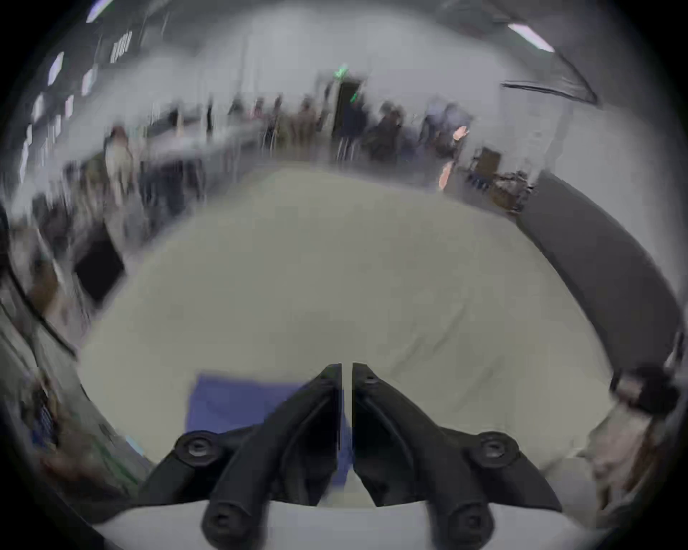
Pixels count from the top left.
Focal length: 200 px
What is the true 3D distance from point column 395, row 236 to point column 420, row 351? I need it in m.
They're about 0.532 m apart.
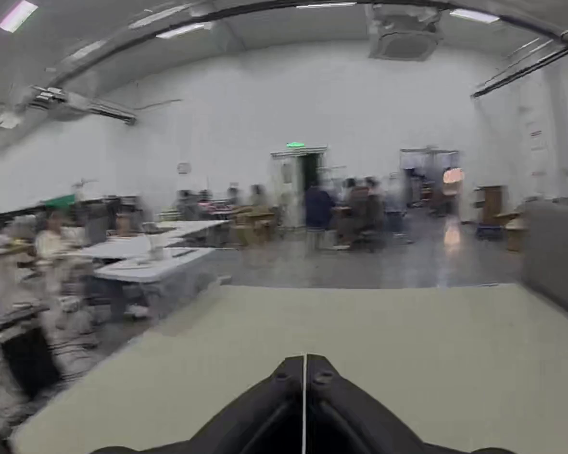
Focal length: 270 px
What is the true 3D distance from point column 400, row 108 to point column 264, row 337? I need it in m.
They're about 6.978 m apart.
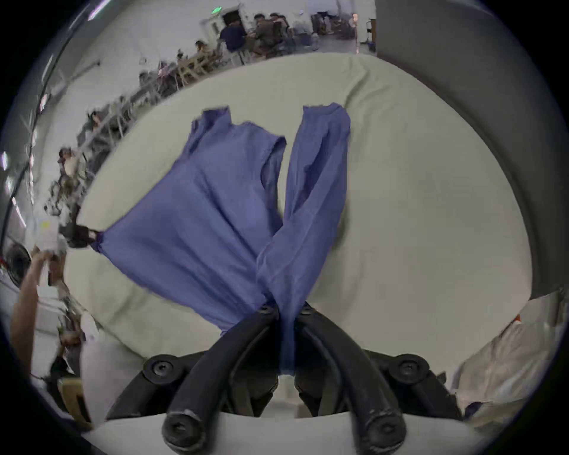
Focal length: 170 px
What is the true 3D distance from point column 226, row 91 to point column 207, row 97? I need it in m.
They're about 0.080 m apart.
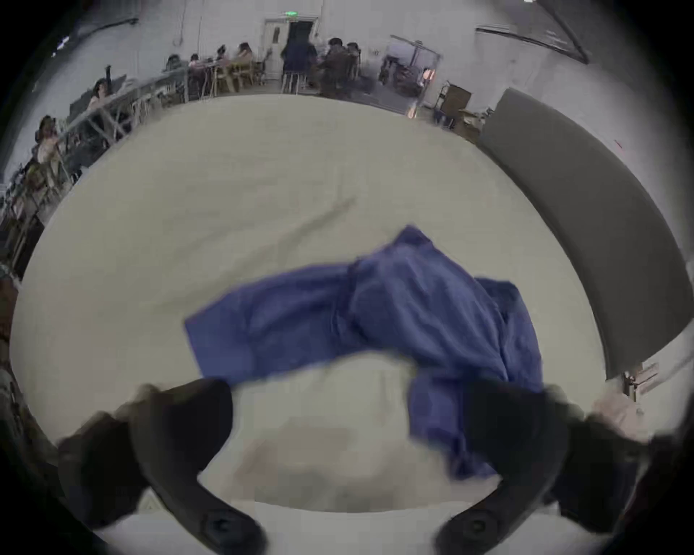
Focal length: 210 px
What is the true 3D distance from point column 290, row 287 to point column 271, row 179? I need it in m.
They're about 0.227 m apart.
